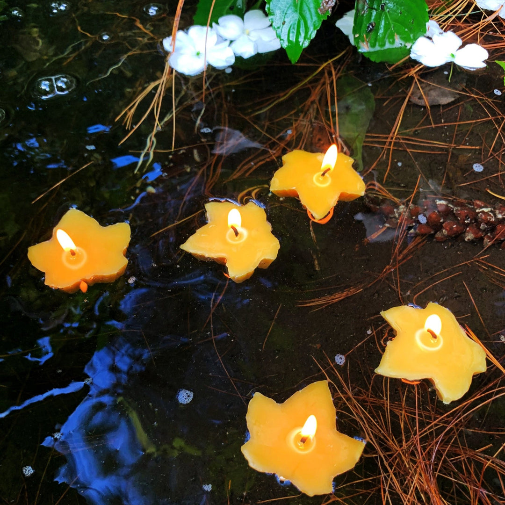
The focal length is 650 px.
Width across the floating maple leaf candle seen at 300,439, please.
1.7 in
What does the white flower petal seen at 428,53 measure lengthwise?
0.8 in
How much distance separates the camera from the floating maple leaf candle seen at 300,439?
9.5 in
